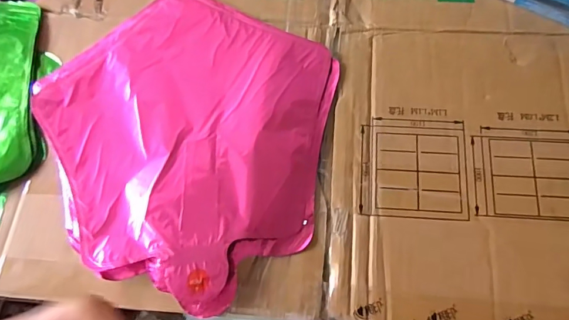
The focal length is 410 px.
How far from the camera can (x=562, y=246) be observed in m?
0.29

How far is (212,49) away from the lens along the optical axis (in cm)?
35.8

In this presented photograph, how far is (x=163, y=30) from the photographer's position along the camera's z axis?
0.37m

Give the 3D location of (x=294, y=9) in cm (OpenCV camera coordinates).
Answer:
(1.0, -14.1, 37.4)

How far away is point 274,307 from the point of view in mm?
296

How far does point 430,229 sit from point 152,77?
26.0 centimetres

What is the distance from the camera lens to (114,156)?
0.33m

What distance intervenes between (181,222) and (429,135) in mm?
203

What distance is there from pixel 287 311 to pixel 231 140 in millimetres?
135

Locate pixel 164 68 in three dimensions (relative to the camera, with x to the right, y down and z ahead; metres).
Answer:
(-0.103, -0.079, 0.357)

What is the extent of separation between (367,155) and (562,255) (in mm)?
158

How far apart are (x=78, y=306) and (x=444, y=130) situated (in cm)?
27.1

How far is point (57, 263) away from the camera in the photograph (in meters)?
0.32

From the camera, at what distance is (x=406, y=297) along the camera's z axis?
0.943ft

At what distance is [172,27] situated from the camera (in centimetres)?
36.8

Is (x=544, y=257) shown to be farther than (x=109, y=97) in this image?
No

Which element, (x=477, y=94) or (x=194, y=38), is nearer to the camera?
(x=477, y=94)

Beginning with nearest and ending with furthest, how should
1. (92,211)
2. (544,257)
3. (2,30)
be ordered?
(544,257)
(92,211)
(2,30)

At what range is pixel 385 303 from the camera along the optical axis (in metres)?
0.29

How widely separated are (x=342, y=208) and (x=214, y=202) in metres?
0.10

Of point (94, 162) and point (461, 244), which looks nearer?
point (461, 244)

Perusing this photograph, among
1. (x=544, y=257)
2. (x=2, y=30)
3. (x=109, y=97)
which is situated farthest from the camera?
(x=2, y=30)

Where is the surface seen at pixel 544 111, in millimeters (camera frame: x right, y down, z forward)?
(211, -40, 315)
